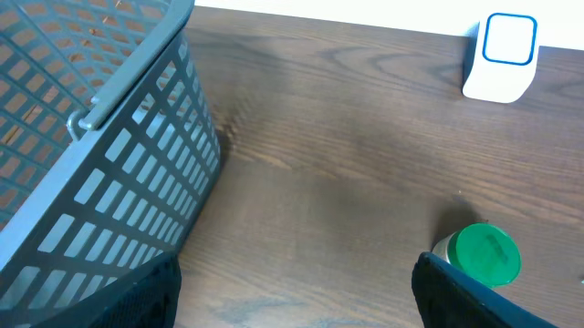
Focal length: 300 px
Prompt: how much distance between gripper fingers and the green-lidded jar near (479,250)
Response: 12.1 inches.

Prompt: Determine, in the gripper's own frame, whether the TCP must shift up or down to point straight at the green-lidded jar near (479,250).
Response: Down.

